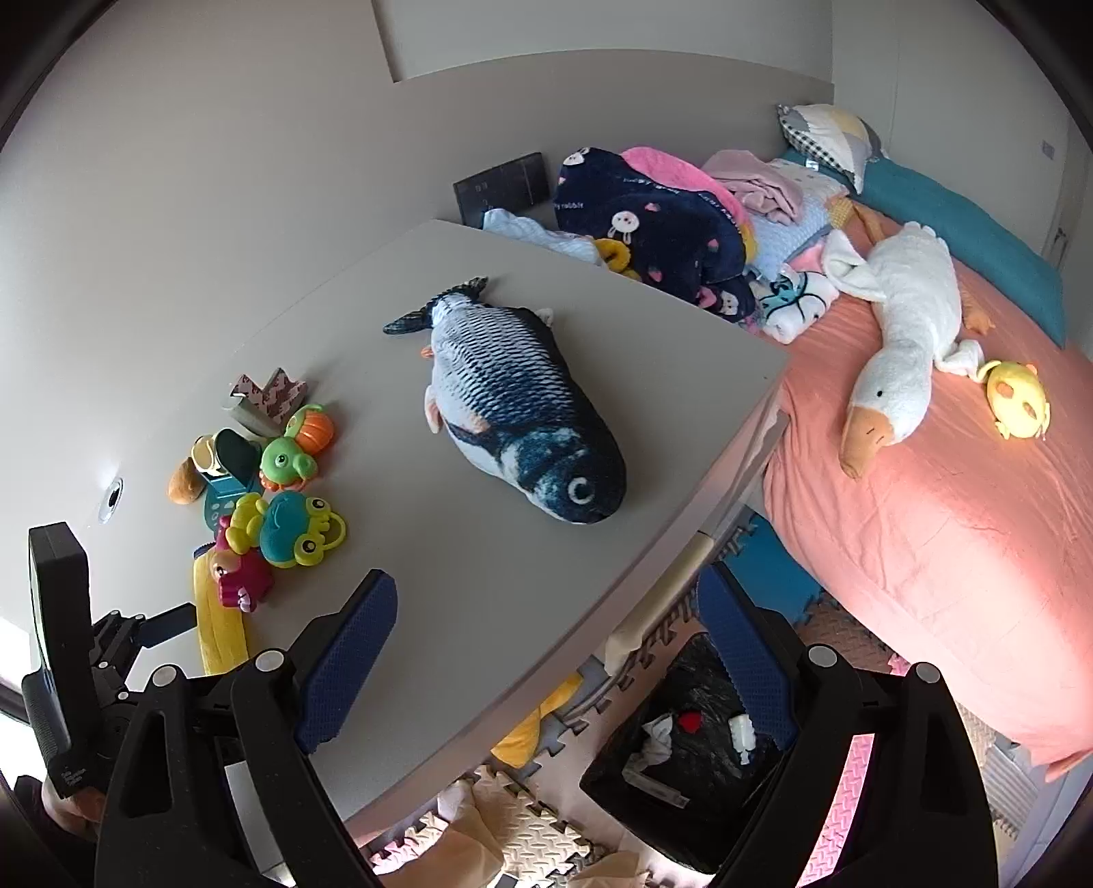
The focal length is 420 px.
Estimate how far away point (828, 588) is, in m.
0.754
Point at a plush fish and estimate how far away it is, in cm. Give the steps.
Location: (518, 409)
Edge pixels: (453, 442), (573, 380)
Size in pixels = √((573 − 453)² + (442 − 380)²) = 135 px
Physical size ≈ 7.4 cm
Distance from the camera = focal length × physical size ÷ size in pixels = 420 × 7.4 ÷ 135 = 23.0 cm
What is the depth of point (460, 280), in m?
0.386
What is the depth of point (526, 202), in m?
0.587
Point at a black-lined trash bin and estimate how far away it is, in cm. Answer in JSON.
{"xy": [683, 737], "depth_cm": 68.1}
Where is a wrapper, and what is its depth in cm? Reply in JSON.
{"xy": [218, 628], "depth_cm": 19.0}
